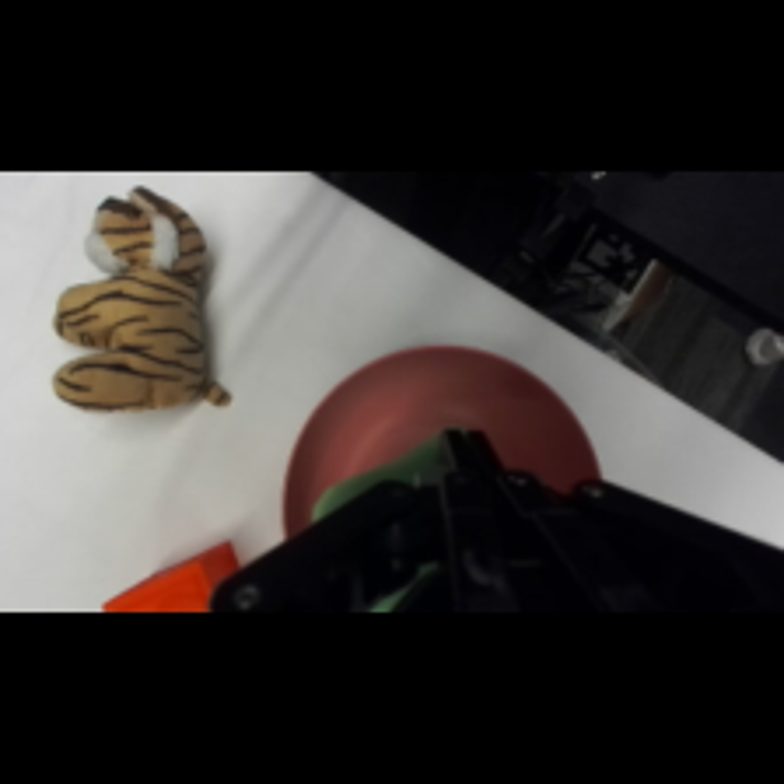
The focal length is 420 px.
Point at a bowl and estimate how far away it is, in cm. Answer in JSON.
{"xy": [439, 411], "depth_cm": 27.6}
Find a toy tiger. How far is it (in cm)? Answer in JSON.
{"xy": [138, 306], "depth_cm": 23.3}
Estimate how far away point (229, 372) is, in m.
0.286
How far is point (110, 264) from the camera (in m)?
0.245
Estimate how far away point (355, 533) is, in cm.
9.9
